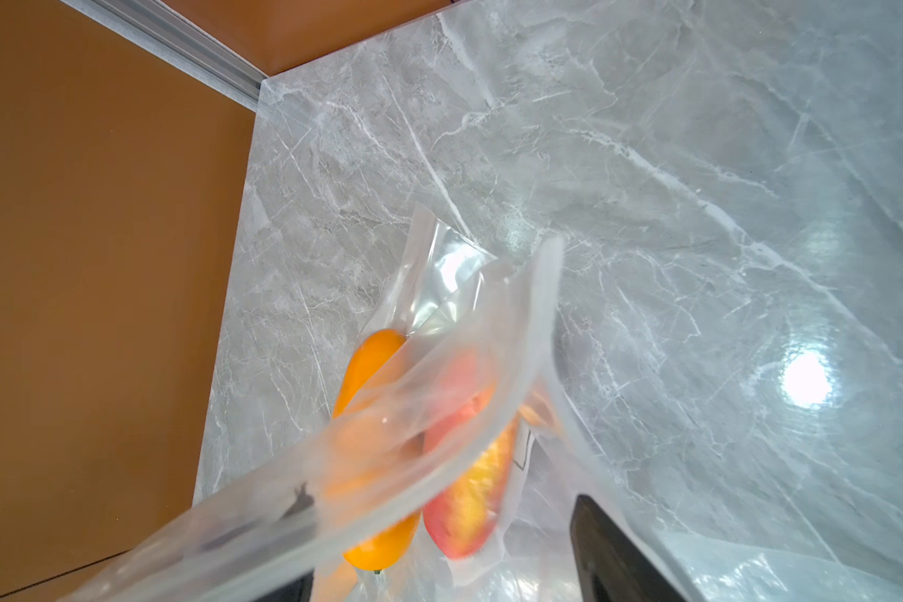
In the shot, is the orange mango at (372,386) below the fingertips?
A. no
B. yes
A
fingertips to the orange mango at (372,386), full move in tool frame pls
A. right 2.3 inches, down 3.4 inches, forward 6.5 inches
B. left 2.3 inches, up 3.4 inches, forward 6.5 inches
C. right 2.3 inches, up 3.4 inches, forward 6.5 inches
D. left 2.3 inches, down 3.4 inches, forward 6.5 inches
D
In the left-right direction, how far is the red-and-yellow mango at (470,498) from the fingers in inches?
right 0.6 inches
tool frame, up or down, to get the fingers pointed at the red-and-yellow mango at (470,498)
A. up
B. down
B
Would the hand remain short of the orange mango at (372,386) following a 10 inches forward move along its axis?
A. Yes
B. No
B
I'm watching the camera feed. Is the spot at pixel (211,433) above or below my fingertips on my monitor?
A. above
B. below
A
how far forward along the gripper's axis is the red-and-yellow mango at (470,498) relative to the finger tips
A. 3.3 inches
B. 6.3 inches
A
